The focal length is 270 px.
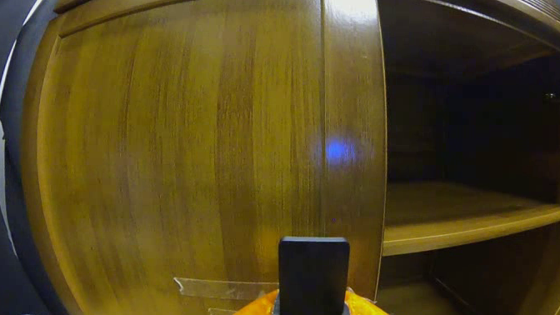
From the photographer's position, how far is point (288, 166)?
0.148 meters

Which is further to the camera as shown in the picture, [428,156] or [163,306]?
[428,156]

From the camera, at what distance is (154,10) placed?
0.144 meters

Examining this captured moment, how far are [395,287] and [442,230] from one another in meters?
0.455

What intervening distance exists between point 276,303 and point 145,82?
169 mm

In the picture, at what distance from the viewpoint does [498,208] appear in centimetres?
20.1

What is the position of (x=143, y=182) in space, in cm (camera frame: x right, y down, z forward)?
(-8.8, 1.6, 15.5)

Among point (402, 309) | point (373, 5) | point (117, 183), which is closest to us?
point (373, 5)

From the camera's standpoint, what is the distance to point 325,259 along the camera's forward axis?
0.115m

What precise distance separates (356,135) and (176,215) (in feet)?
0.395

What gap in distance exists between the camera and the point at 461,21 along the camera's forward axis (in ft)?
0.591

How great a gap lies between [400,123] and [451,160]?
0.440 feet

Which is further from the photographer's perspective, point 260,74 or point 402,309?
point 402,309

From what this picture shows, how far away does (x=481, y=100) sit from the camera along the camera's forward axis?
346 mm

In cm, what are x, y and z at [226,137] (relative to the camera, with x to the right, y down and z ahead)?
(-3.1, -1.3, 15.0)

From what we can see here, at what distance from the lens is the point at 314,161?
0.144 m

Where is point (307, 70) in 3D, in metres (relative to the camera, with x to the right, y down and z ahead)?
(0.014, -0.056, 0.143)

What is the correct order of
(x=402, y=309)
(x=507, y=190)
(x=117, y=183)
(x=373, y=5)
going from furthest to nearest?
1. (x=402, y=309)
2. (x=507, y=190)
3. (x=117, y=183)
4. (x=373, y=5)

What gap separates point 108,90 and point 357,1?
0.174 m

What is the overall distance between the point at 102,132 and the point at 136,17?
94 mm

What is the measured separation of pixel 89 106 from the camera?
154 mm

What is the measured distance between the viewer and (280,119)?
0.147 meters

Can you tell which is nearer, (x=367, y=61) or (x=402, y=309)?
(x=367, y=61)
